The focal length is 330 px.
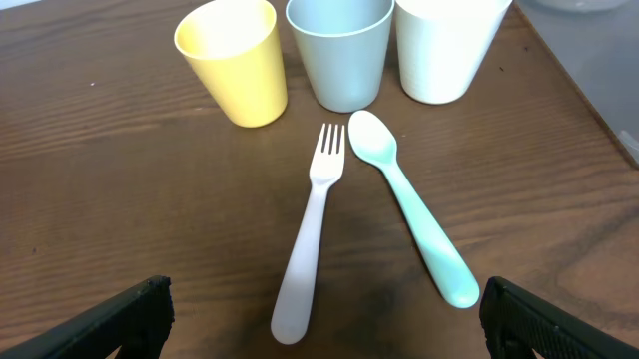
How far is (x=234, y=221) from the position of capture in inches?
9.42

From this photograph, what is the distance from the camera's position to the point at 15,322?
0.718 feet

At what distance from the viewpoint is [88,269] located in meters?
0.234

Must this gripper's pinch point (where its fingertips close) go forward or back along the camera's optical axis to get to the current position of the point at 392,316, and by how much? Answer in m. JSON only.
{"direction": "forward", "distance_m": 0.095}

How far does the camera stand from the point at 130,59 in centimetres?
37.4

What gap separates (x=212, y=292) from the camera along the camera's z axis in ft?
0.698

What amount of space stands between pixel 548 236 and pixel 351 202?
12.7cm

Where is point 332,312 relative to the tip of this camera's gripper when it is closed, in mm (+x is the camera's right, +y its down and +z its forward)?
(7, 47, 101)

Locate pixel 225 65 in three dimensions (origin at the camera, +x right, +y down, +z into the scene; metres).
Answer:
(-0.066, -0.079, 0.221)

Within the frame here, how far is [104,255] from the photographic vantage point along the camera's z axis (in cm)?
23.8

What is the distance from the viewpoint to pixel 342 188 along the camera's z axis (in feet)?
0.795

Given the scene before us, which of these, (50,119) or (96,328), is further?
(50,119)

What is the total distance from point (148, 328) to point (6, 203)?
0.299 meters

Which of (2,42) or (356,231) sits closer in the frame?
(356,231)

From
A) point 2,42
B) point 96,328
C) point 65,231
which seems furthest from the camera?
point 2,42

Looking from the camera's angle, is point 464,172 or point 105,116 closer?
point 464,172

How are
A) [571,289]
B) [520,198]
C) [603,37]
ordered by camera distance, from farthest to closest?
[603,37], [520,198], [571,289]

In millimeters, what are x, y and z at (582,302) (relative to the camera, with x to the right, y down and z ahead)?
(147, 69, 181)

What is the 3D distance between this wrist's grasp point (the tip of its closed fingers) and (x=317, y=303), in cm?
11.3

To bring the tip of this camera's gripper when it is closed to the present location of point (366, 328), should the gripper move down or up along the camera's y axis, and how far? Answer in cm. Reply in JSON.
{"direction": "down", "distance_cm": 5.3}

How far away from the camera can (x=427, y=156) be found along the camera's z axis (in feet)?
0.813

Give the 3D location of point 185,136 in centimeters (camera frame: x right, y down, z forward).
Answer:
(-12.5, -4.0, 29.5)

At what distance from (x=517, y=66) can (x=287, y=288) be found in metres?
0.272

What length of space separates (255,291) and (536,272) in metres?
0.174

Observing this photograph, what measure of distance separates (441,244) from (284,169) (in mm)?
130

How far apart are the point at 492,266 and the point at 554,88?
0.564ft

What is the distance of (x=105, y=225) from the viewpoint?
253 mm
